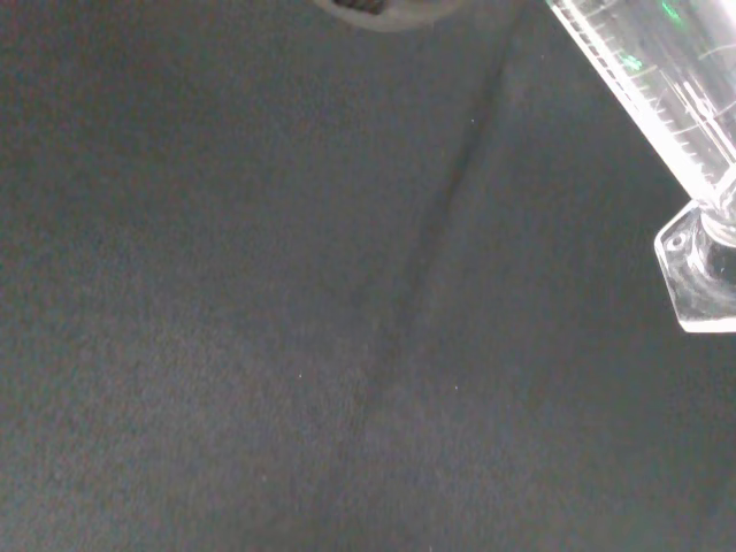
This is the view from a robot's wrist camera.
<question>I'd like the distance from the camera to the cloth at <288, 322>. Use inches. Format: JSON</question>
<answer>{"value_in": 11}</answer>
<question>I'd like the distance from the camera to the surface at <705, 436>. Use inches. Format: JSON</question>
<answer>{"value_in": 15}</answer>
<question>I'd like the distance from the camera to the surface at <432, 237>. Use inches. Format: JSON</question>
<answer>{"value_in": 12}</answer>
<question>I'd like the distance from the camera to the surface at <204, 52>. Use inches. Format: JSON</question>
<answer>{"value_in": 10}</answer>
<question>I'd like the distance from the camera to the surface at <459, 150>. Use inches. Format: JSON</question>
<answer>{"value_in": 12}</answer>
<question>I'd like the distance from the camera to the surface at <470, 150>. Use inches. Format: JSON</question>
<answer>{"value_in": 12}</answer>
